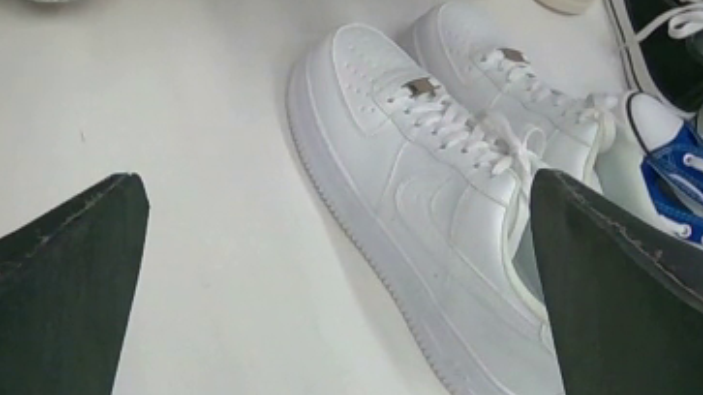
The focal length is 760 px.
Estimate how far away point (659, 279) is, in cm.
8.9
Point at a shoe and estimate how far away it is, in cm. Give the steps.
Location: (427, 194)
Edges: (371, 262), (534, 157)
Size in pixels = √((534 − 371)² + (262 − 157)²) = 194 px
Actual size ≈ 11.9 cm
Depth = focal length × actual size / size in pixels = 760 × 11.9 / 194 = 46.6 cm
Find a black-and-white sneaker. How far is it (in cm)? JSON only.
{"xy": [663, 14], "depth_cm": 73.1}
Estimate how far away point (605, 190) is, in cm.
50.2
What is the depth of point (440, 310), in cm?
43.4
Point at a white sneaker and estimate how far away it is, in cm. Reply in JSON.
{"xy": [458, 43], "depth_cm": 56.3}
